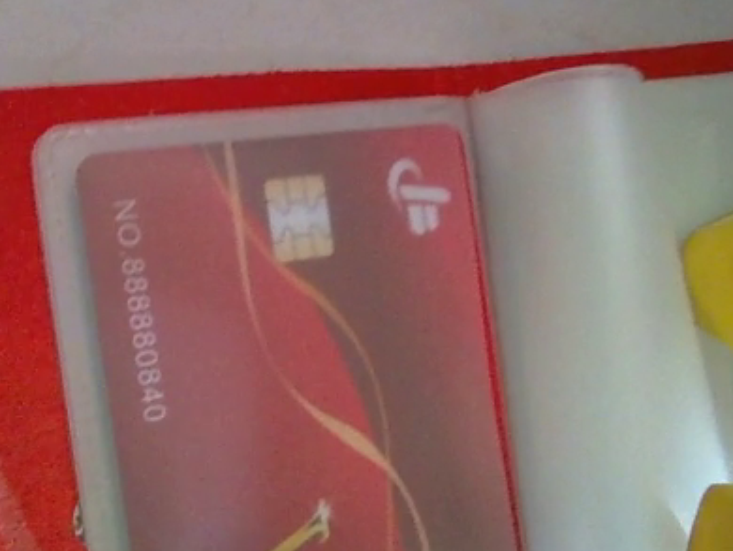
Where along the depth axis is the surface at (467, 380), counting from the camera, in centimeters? Around 10.5 centimeters.
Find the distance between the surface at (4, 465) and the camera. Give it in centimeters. Around 8.8 centimeters.
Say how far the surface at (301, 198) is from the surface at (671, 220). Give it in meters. Around 0.059 meters.
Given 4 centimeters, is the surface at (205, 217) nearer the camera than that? No.
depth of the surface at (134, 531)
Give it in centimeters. Around 9.0 centimeters.
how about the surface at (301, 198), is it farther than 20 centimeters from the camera No.
